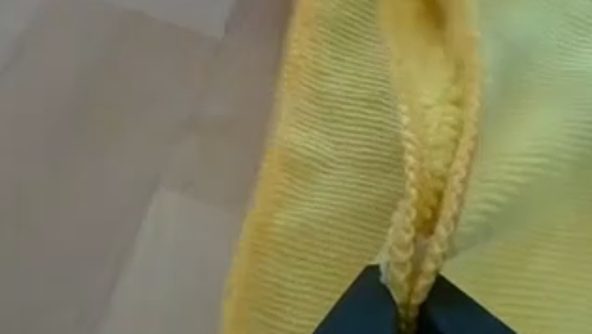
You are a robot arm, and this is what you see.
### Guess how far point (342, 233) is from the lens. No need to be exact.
That's 15cm.

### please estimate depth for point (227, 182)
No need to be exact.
Depth: 16cm.

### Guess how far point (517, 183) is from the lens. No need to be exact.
Depth: 14cm.

